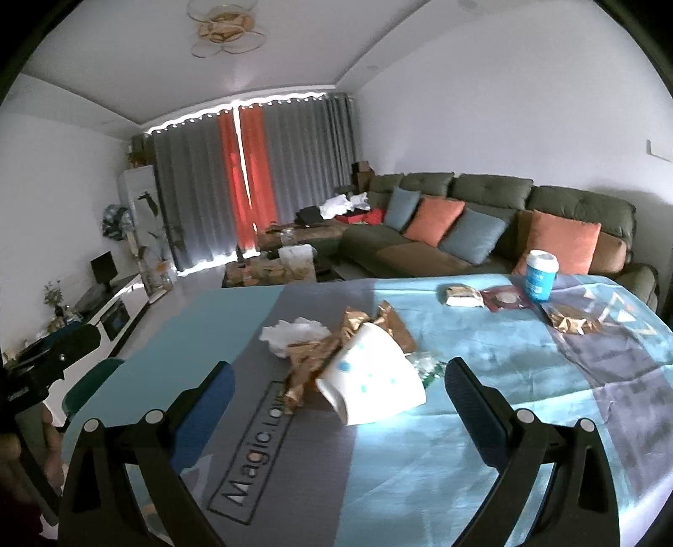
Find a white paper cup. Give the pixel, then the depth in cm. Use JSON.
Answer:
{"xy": [370, 381], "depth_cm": 20.3}

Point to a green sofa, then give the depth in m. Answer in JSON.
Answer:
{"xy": [513, 242], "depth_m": 1.261}

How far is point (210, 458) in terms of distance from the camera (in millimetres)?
173

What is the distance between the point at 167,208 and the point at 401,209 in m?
3.217

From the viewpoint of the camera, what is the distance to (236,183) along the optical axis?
3288 mm

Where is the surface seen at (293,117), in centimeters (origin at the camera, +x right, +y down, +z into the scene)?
(-68.1, -259.7, 314.0)

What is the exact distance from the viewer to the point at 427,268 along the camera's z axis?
1.366 m

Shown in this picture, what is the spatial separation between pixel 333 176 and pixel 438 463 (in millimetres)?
4027

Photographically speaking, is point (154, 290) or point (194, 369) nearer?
point (194, 369)

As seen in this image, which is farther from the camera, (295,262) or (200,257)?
(200,257)

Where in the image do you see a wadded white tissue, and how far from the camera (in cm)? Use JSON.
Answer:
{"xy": [295, 335], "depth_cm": 30.1}

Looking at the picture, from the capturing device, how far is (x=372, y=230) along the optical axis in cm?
222.2

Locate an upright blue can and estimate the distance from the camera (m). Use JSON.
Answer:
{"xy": [541, 276], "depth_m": 0.308}

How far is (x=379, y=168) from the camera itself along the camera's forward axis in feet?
10.620

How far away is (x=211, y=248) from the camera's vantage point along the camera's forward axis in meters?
3.509

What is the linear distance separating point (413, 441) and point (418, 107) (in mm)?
2935

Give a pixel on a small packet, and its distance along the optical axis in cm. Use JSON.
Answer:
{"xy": [461, 295], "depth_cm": 36.4}

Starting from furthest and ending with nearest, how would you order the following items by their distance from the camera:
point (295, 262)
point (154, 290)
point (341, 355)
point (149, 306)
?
point (154, 290)
point (149, 306)
point (295, 262)
point (341, 355)

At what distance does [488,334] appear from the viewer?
0.940 feet

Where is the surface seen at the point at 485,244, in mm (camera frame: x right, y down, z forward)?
(860, -284, 1326)

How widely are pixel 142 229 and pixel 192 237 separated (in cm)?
88.0

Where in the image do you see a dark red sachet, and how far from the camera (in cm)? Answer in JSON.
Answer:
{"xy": [507, 299], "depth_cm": 34.2}

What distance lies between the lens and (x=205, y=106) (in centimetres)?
250.2
